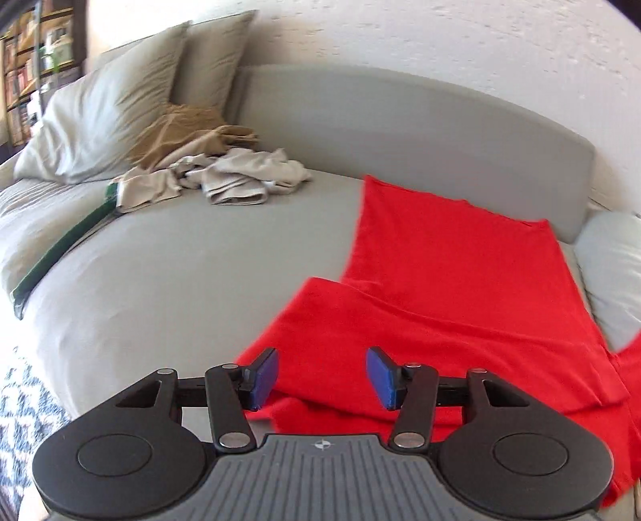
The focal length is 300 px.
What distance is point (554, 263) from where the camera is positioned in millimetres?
389

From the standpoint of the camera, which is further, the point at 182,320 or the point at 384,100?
the point at 384,100

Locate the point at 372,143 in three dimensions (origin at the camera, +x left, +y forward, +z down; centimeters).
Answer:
(-10.2, 58.1, -29.3)

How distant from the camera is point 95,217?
403mm

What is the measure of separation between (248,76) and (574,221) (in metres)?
0.87

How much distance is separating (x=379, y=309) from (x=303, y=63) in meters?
0.75

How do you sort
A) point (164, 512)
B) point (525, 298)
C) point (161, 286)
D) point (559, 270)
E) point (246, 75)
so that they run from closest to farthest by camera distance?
1. point (164, 512)
2. point (161, 286)
3. point (525, 298)
4. point (559, 270)
5. point (246, 75)

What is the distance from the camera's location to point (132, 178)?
1.458 ft

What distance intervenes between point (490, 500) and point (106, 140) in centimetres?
85.9

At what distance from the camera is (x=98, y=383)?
0.598 feet

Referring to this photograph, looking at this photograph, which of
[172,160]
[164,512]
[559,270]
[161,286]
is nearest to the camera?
[164,512]

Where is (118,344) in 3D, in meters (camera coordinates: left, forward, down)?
(0.179, 0.209, 0.055)

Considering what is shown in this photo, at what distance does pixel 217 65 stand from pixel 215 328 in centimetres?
69.6

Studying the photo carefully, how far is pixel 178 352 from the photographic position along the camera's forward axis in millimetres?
216

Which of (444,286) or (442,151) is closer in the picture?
(444,286)

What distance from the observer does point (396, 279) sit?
1.110 feet

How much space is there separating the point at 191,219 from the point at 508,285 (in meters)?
0.46

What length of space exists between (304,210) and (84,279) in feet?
1.09

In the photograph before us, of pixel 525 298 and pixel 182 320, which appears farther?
pixel 525 298

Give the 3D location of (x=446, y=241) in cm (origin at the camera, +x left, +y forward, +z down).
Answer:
(-18.1, 41.5, -5.9)

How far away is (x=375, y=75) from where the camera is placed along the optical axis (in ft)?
1.77

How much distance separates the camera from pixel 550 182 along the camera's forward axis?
46.5 centimetres

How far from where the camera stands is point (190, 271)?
0.31 meters
